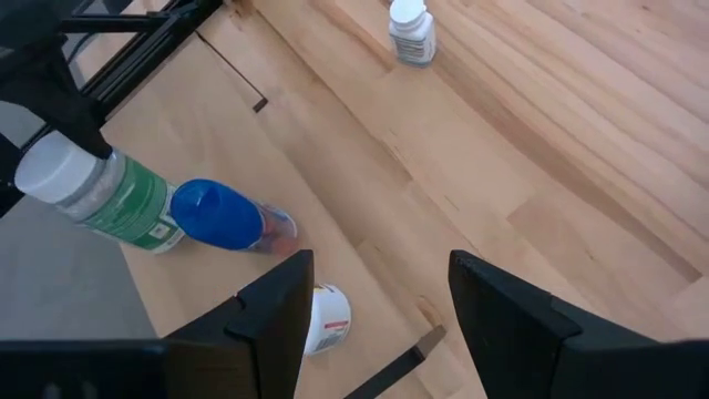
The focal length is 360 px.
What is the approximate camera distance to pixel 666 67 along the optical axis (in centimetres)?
38.4

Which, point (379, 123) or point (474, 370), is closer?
point (474, 370)

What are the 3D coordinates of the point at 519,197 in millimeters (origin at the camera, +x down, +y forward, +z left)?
(-4, 399, -186)

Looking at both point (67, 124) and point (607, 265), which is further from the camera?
point (607, 265)

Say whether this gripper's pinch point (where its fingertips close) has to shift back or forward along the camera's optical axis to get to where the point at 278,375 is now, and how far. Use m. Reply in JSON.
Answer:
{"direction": "back", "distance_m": 0.038}

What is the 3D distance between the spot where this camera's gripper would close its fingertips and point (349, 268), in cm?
18.0

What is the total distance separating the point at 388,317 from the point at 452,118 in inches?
10.94

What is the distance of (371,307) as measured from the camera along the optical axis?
0.896 feet

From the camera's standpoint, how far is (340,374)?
26.9 cm

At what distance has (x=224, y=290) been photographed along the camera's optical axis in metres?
0.32

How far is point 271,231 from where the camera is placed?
25.9 centimetres

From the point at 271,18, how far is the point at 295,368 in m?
0.61

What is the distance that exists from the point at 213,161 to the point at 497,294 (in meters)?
0.33

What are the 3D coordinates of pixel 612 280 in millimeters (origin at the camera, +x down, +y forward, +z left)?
(79, 354, -258)

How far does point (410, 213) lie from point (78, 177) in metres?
0.32

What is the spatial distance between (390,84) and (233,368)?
474 mm

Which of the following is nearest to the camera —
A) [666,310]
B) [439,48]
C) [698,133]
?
[666,310]

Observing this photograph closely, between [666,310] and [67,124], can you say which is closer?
[67,124]

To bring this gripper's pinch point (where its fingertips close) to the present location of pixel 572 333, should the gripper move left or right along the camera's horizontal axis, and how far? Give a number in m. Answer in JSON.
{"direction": "right", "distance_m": 0.027}

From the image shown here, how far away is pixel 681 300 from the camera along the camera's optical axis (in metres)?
0.33

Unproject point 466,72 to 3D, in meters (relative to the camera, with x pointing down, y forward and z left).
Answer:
(-0.163, 0.454, -0.145)

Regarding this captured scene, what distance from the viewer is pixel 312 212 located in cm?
30.9

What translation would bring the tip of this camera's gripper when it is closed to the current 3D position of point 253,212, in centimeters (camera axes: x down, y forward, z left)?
(-1.1, 13.4, 7.7)

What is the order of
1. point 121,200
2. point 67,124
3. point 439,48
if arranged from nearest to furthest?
point 67,124
point 121,200
point 439,48

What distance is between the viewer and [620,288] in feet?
1.15

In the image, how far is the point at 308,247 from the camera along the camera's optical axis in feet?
0.99

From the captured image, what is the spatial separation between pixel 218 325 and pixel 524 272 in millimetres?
382
